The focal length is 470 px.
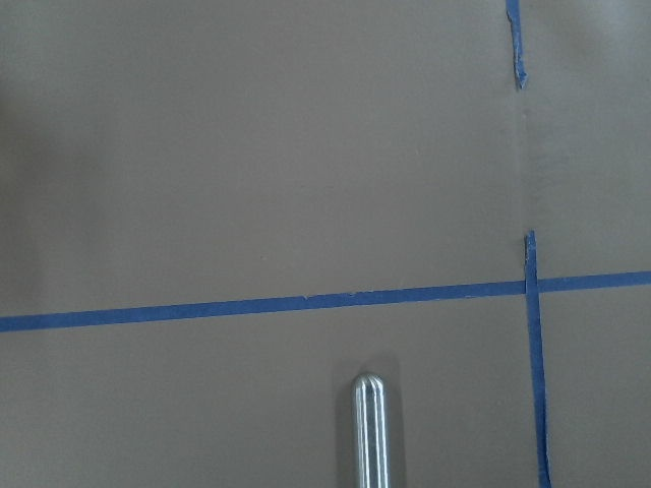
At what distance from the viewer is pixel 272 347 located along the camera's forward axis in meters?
0.332

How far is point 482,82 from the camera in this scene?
35.0cm

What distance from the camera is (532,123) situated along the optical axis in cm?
35.2

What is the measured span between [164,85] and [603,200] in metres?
0.332

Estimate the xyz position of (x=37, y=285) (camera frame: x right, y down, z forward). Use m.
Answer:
(-0.195, 0.026, 0.319)

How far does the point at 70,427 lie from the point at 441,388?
25.8 centimetres

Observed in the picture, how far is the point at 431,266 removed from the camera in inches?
13.50

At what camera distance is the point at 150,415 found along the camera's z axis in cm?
32.3

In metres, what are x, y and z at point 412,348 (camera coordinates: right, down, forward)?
(0.062, 0.073, 0.340)

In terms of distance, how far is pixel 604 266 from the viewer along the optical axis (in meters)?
0.354

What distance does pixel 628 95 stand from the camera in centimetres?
36.0

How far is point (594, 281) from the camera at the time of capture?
35.3 cm

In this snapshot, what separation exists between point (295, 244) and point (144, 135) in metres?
0.129

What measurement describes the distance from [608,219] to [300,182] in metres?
0.233

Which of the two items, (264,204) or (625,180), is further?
(625,180)

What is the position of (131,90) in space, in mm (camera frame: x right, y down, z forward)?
(-135, -108, 329)

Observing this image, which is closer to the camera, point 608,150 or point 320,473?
point 320,473

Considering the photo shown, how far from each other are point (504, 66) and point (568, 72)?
0.050m

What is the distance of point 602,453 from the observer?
0.349 m

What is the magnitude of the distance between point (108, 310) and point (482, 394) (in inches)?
10.65
